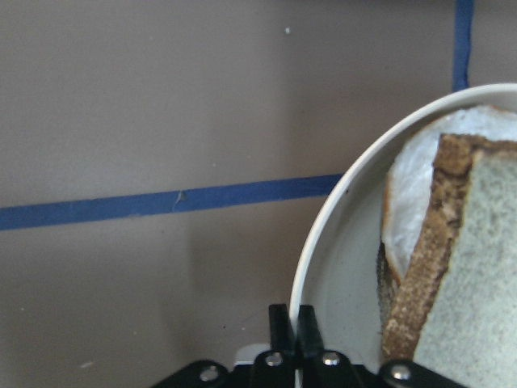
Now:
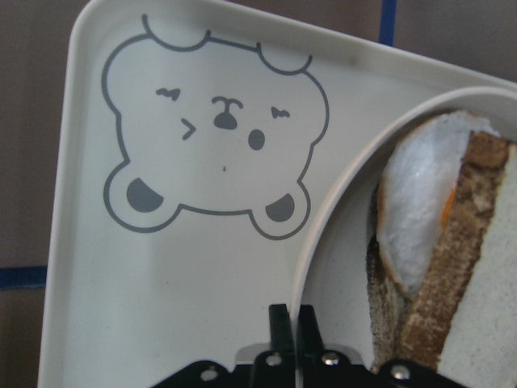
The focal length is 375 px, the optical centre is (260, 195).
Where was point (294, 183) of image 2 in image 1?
out of view
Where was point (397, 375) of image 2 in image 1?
on the gripper
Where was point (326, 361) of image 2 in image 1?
on the gripper
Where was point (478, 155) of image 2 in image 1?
moved
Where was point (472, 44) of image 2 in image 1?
out of view
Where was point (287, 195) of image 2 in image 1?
out of view
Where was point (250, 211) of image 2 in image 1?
out of view
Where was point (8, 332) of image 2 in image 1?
out of view
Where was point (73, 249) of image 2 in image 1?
out of view
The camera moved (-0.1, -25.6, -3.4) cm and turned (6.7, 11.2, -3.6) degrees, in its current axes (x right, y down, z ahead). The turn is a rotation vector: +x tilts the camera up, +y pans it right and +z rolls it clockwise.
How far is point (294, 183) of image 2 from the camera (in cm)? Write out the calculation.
In image 1: out of view, so can't triangulate
Estimated depth ≈ 20.3 cm
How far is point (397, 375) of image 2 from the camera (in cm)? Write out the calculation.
In image 1: it moves with the camera, so can't triangulate
Estimated depth ≈ 10.3 cm
